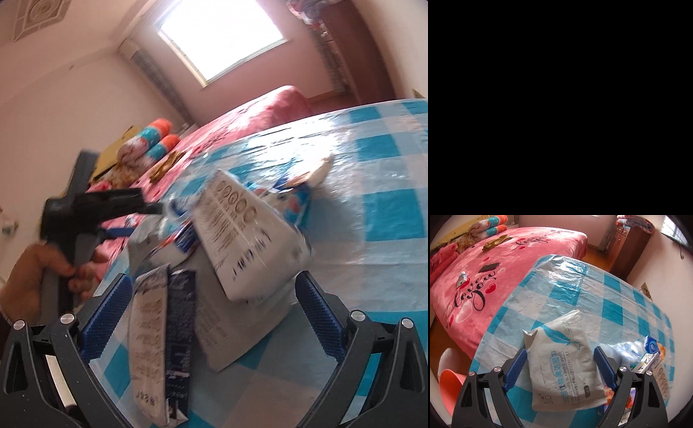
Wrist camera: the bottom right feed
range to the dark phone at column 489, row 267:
40.5 centimeters
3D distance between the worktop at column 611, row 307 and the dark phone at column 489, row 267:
61.5 centimeters
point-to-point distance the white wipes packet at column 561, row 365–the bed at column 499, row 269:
52.3 centimeters
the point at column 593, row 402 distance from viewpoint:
8.6 centimeters
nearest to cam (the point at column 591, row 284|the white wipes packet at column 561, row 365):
The white wipes packet at column 561, row 365
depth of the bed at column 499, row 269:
39.0 centimeters
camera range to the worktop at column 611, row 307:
20.7 centimeters
